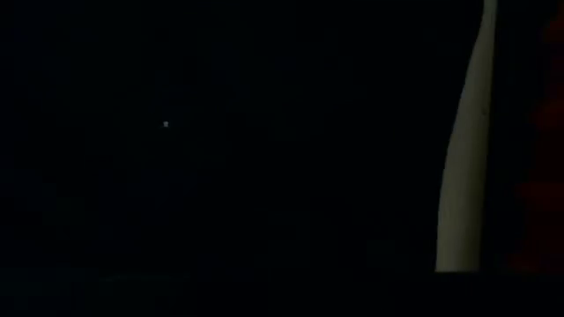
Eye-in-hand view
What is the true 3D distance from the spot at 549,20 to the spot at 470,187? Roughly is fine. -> 0.09 m
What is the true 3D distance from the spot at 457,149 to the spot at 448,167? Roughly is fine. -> 0.01 m
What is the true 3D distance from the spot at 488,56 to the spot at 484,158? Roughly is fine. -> 0.06 m
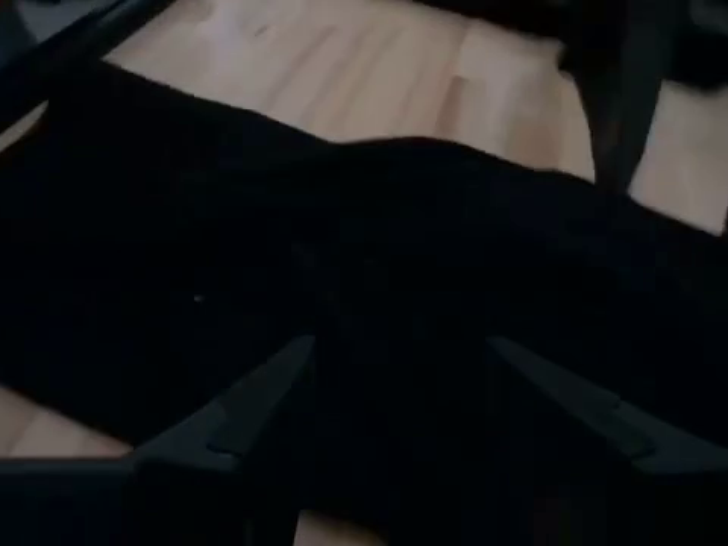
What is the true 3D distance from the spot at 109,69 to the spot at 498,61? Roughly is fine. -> 0.31 m
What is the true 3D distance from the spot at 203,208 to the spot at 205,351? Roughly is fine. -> 0.09 m
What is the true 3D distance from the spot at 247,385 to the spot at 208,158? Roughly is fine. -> 0.24 m
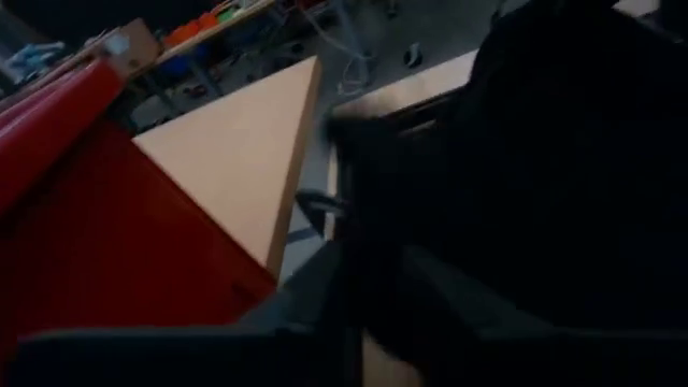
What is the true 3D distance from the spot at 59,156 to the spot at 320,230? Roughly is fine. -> 0.25 m
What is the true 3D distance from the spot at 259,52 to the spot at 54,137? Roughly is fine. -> 3.87 m
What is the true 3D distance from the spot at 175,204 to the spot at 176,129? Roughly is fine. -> 0.59 m
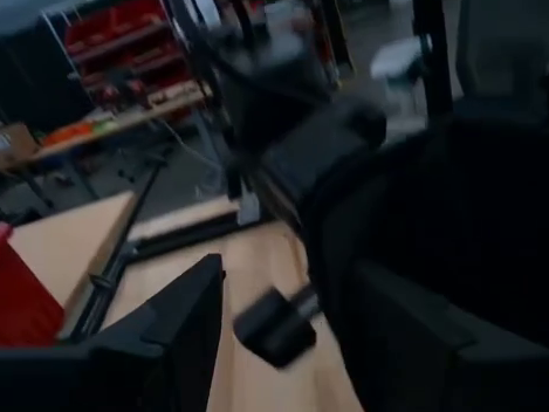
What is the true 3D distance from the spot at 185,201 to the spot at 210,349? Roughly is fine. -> 3.03 m
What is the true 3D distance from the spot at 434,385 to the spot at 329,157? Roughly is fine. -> 0.14 m
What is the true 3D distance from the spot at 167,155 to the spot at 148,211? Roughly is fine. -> 1.17 m
